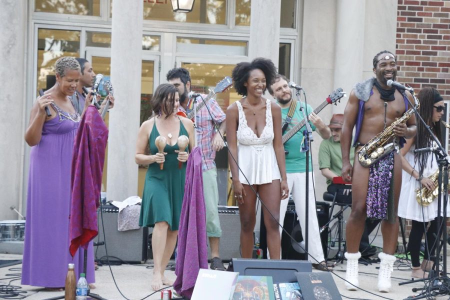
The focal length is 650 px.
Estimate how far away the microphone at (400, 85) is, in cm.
598.4
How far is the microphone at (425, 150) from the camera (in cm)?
630.1
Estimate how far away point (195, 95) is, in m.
6.059
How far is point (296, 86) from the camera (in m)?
6.164
